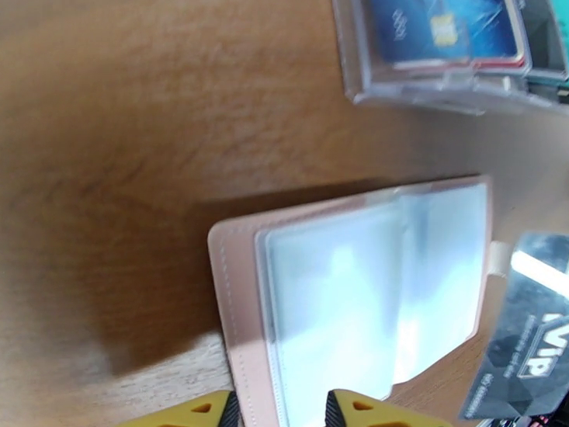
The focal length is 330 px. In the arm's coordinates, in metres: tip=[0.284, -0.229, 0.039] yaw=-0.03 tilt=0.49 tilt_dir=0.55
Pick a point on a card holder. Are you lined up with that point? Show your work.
Card holder: pixel (399, 229)
Where the gripper would land: (261, 352)
Gap right in the image ≈ 0.061 m
Gap up in the image ≈ 0.041 m
Image right, in the arm's axes = (cos(yaw), sin(yaw)) = (cos(-0.03), sin(-0.03)) = (1.000, -0.030)
Image up, in the arm's axes = (-sin(yaw), cos(yaw)) = (0.030, 1.000)
Move = gap right * image right + gap up * image up = 0.061 * (1.000, -0.030) + 0.041 * (0.030, 1.000) = (0.062, 0.039) m
Goal = tip + move = (0.284, -0.229) + (0.062, 0.039) = (0.346, -0.190) m
Length of the move = sqrt(0.062^2 + 0.039^2) = 0.073 m
Lined up (within 0.02 m)? 0.073 >= 0.02, so no
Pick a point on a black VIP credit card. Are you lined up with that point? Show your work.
Black VIP credit card: pixel (558, 278)
Where the gripper would land: (261, 352)
Gap right in the image ≈ 0.091 m
Gap up in the image ≈ 0.033 m
Image right, in the arm's axes = (cos(yaw), sin(yaw)) = (cos(-0.03), sin(-0.03)) = (1.000, -0.030)
Image up, in the arm's axes = (-sin(yaw), cos(yaw)) = (0.030, 1.000)
Move = gap right * image right + gap up * image up = 0.091 * (1.000, -0.030) + 0.033 * (0.030, 1.000) = (0.092, 0.030) m
Goal = tip + move = (0.284, -0.229) + (0.092, 0.030) = (0.376, -0.199) m
Length of the move = sqrt(0.092^2 + 0.030^2) = 0.097 m
Lined up (within 0.02 m)? 0.097 >= 0.02, so no
